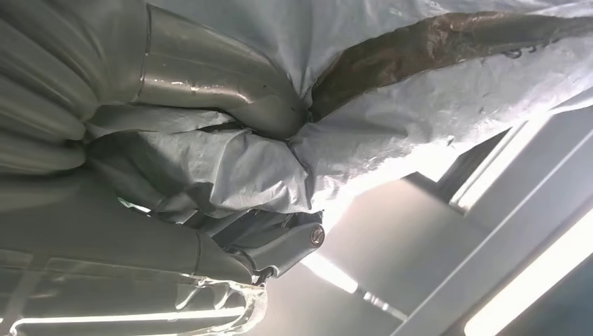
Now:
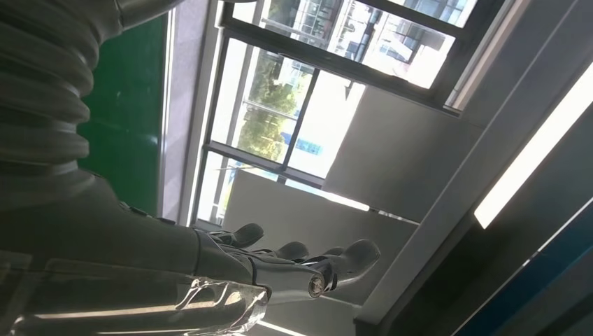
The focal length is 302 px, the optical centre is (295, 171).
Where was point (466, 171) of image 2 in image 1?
[463, 275]
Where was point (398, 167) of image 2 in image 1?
[393, 254]
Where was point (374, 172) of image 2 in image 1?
[367, 253]
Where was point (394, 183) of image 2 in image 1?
[385, 269]
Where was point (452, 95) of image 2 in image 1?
[458, 194]
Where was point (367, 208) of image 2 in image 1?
[355, 287]
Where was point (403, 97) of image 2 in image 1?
[409, 184]
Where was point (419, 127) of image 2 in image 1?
[421, 217]
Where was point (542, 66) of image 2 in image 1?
[554, 186]
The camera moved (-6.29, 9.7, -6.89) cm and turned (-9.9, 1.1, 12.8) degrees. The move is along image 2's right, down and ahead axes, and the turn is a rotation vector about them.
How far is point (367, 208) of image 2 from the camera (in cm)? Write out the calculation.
In image 1: (355, 287)
Lens distortion: small
Corrected for the turn = (355, 287) rotated by (9.9, -1.1, -12.8) degrees = (364, 216)
Parallax in y = 216 − 208 = 8 px, too small to triangulate
Estimated depth ≈ 307.8 cm
